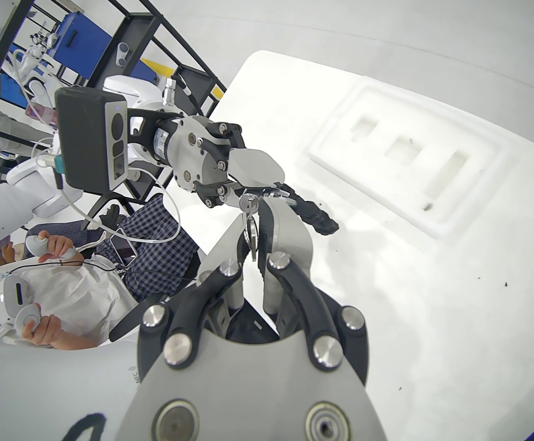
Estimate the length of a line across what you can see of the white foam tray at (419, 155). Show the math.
Physical span ≈ 22.9 cm
Edge pixels: (378, 201), (441, 102)
Apparent span = sqrt((441 - 378)^2 + (201 - 102)^2) = 117 px
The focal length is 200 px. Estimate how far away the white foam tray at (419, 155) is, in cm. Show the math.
Depth = focal length * physical span / apparent span = 200 * 22.9 / 117 = 39.1 cm
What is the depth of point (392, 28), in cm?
100.9
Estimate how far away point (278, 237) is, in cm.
9.9
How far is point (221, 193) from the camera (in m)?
0.193
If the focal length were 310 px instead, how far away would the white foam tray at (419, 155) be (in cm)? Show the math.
Depth = focal length * physical span / apparent span = 310 * 22.9 / 117 = 60.7 cm
